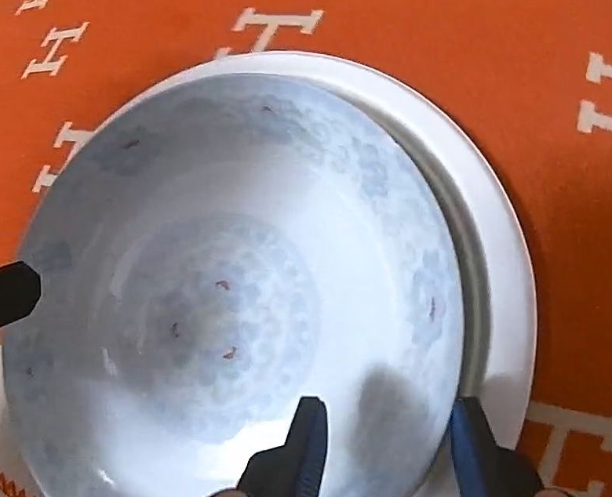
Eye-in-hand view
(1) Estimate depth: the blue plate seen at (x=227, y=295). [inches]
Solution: About 6.7in from the camera.
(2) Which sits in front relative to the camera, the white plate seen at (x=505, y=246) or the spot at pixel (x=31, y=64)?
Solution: The white plate seen at (x=505, y=246) is the nearer one.
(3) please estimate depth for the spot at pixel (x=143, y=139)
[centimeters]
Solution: That's 18.6cm.
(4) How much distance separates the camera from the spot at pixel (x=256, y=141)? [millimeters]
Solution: Approximately 177mm.
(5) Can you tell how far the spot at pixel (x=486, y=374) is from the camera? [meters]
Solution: The depth is 0.134m.
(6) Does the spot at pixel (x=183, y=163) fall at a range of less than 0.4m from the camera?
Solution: yes
